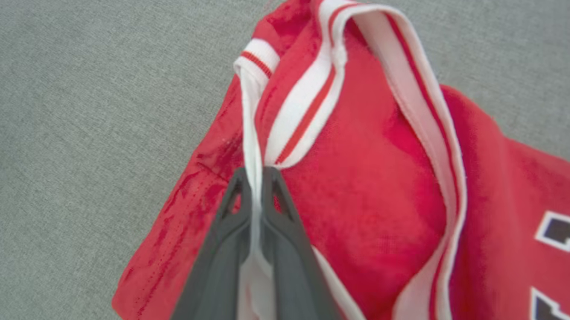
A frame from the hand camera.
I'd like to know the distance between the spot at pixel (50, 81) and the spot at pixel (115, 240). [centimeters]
12.6 centimeters
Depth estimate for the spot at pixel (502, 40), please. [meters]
0.185 meters
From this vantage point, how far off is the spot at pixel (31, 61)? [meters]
0.197 meters
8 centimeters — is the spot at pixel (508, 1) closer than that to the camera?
no
